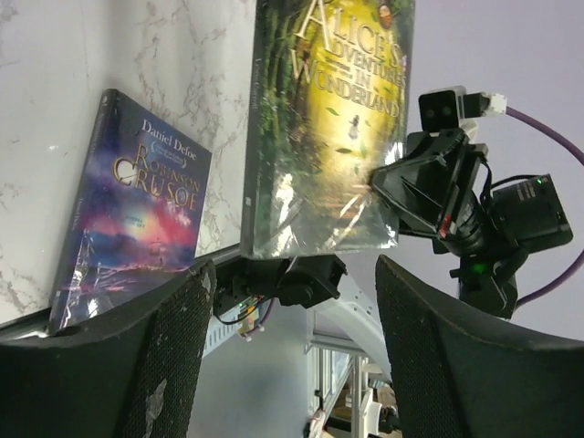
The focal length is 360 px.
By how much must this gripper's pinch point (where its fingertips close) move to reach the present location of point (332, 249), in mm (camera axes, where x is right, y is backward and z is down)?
(26, -96, 2)

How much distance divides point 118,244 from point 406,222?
0.257m

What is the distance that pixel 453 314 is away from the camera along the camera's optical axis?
8.7 centimetres

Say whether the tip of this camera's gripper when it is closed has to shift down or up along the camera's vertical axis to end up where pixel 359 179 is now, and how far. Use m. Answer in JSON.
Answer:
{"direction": "up", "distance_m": 0.047}

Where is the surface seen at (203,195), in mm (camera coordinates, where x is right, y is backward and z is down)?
(-115, -438, -30)

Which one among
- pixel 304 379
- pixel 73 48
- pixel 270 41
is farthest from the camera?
pixel 304 379

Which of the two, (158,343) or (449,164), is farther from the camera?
(449,164)

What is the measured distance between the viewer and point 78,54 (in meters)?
0.303

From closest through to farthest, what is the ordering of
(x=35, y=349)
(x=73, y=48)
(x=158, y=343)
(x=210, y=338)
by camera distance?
(x=35, y=349) < (x=158, y=343) < (x=73, y=48) < (x=210, y=338)

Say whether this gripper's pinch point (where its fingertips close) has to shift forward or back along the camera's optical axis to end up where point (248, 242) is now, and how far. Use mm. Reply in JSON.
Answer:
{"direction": "forward", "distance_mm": 55}

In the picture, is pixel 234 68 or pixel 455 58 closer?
pixel 234 68

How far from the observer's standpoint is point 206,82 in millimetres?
462

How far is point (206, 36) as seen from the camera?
45.7 centimetres

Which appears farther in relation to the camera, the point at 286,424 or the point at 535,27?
the point at 286,424

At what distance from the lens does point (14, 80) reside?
26.0 centimetres

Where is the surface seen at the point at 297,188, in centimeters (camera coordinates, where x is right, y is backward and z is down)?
(0.0, -21.6, -1.9)

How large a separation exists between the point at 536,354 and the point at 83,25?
38.5 cm

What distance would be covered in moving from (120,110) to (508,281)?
0.421 m

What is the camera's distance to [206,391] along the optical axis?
490mm

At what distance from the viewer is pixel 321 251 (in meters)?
0.238

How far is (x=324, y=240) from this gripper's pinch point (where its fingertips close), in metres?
0.092

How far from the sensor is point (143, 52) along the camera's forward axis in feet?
1.199

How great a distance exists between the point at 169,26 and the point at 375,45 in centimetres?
26.4

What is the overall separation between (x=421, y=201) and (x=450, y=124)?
4.28 inches

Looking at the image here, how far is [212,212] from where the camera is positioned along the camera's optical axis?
0.487 meters

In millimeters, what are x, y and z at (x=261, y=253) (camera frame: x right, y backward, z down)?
(-20, -206, 19)

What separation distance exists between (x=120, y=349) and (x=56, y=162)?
28.0cm
